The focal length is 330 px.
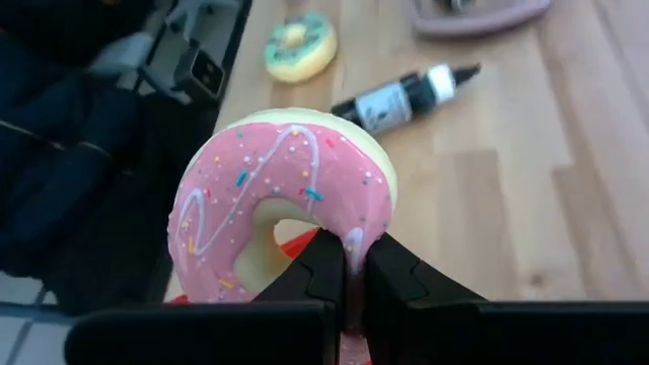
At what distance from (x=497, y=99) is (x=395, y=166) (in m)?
0.094

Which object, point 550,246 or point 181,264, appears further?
point 550,246

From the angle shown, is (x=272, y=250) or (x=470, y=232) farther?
(x=470, y=232)

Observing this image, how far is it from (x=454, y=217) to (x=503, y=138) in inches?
2.78

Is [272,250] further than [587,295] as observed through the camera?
No

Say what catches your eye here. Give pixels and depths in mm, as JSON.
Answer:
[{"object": "pink-iced donut", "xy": [289, 207], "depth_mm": 93}]

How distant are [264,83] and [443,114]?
0.674 feet

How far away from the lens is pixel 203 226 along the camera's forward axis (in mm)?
98

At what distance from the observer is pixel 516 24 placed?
0.918ft

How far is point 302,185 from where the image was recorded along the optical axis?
8.9 cm

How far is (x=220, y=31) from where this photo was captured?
84.43 inches

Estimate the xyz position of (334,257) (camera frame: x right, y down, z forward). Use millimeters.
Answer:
(3, 18, 77)

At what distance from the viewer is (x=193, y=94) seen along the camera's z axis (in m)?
0.363

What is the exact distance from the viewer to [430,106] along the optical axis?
0.257m

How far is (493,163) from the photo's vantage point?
23.3 centimetres

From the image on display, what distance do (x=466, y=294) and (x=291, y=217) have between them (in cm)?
5.1

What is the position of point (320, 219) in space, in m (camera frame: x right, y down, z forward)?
(-0.001, 0.011, 0.090)

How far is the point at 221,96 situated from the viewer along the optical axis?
0.386 meters
